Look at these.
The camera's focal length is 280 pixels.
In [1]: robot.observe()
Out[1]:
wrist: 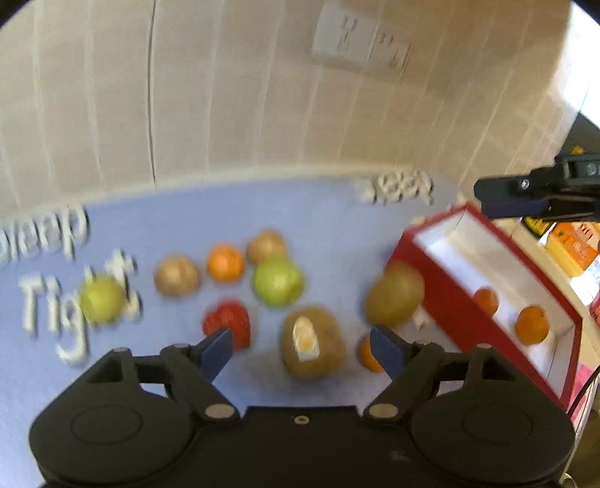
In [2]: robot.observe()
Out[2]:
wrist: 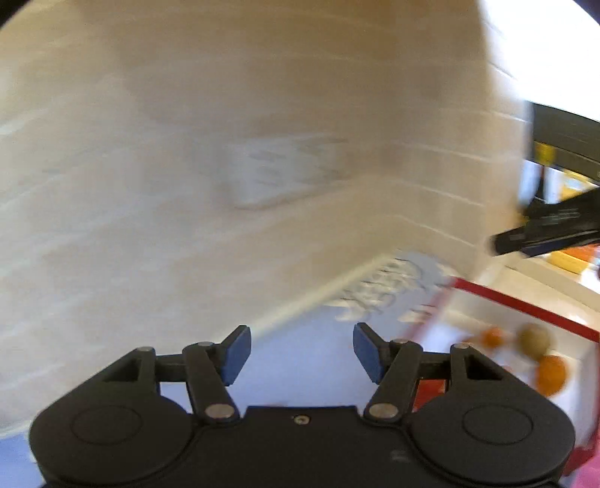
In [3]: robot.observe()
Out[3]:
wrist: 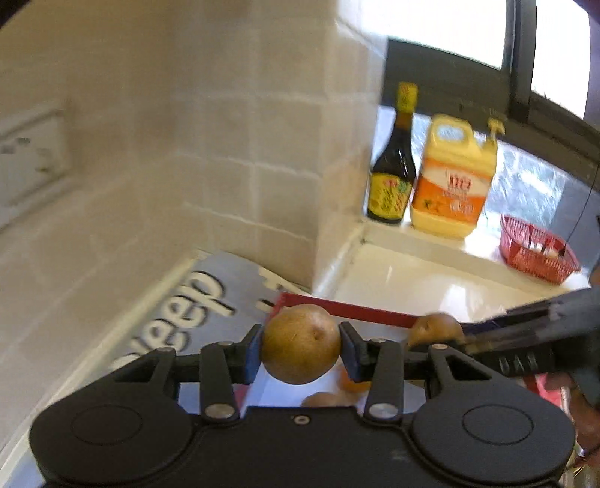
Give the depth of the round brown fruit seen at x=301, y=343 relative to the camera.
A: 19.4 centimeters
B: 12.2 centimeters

B

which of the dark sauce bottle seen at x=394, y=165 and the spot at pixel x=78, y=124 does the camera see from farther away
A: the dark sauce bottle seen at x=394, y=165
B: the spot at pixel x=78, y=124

A

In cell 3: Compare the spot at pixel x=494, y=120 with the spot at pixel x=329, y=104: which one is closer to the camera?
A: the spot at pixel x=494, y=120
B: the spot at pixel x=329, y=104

B

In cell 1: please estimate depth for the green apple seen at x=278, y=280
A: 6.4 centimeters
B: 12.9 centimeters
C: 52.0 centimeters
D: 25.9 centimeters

D

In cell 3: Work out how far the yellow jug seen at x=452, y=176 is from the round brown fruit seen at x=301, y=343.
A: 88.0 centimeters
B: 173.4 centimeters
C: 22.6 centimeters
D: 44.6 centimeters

D

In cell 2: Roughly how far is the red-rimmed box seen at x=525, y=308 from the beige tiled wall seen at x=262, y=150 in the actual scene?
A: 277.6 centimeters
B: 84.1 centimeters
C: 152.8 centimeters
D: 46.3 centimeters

D

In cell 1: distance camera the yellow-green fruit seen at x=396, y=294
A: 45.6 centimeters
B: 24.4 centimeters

B

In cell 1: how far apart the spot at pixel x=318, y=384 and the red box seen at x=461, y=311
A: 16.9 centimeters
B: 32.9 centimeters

A

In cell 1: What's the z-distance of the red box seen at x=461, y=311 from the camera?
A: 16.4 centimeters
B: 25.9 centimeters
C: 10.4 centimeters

B

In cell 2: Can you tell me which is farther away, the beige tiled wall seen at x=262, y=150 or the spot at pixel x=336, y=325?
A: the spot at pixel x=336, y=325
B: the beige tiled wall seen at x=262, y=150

A

